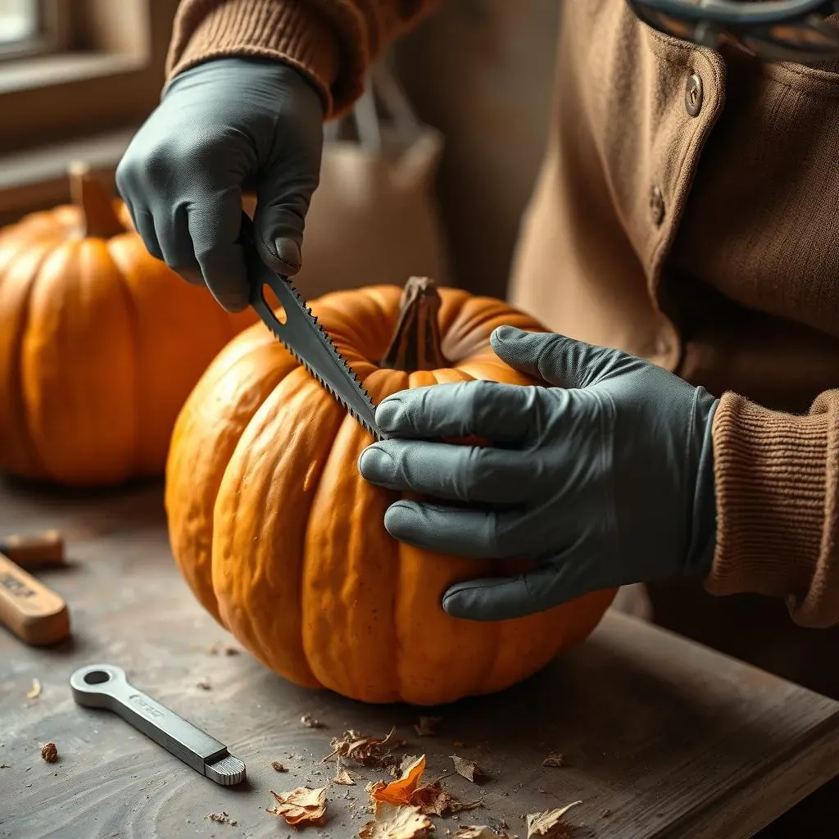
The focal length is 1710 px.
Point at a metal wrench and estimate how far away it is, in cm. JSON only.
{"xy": [155, 722], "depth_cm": 92.4}
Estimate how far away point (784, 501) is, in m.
0.862
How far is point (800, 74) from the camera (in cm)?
94.7
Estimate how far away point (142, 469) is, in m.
1.248
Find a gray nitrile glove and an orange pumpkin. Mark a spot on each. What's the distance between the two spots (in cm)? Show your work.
Gray nitrile glove: at (553, 475), depth ≈ 87.6 cm
Orange pumpkin: at (326, 517), depth ≈ 91.2 cm
Gap in the image plane ≈ 12.1 cm
Depth gap = 91.2 − 87.6 = 3.6 cm
Straight-line distance = √(gap in the image plane² + depth gap²) = √(12.1² + 3.6²) = 12.6 cm
